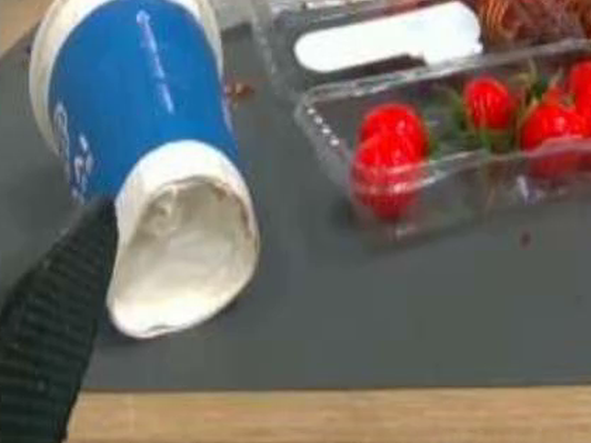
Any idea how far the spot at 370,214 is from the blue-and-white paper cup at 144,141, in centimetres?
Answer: 10.6 centimetres
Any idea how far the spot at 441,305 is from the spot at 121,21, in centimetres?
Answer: 15.8 centimetres
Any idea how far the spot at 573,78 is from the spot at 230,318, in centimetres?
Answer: 23.2 centimetres
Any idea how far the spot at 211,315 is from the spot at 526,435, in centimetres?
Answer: 12.1 centimetres
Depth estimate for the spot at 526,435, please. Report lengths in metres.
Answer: 0.224 metres
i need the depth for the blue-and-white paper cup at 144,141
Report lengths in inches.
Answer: 9.9 inches
